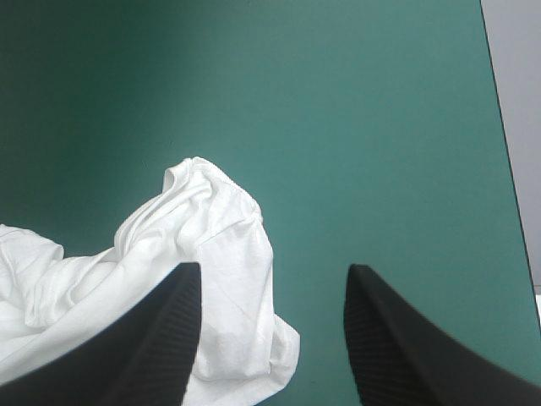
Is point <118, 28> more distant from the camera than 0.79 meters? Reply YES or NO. NO
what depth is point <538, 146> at 0.508 meters
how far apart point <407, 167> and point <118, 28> 0.370 meters
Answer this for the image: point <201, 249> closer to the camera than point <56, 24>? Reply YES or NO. YES
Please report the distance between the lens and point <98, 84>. 0.468 meters
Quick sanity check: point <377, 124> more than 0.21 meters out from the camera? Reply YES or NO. YES
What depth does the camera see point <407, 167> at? 0.458 meters
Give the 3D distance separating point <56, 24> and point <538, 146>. 0.590 meters
